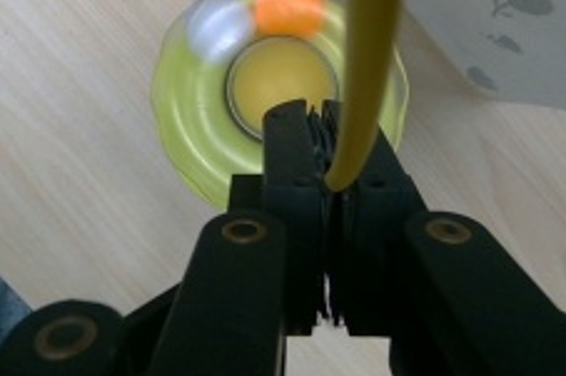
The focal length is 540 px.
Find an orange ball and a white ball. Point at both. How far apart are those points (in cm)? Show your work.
Orange ball: pixel (290, 1), depth ~ 16.2 cm
White ball: pixel (220, 26), depth ~ 16.3 cm
Difference in the image plane ~ 2.2 cm
Depth difference = 16.3 - 16.2 = 0.1 cm
Distance = sqrt(difference in the image plane**2 + depth difference**2) = sqrt(2.2**2 + 0.1**2) = 2.2 cm
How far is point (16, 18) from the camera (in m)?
0.29
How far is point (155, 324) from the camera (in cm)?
6.8
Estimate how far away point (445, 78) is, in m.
0.31
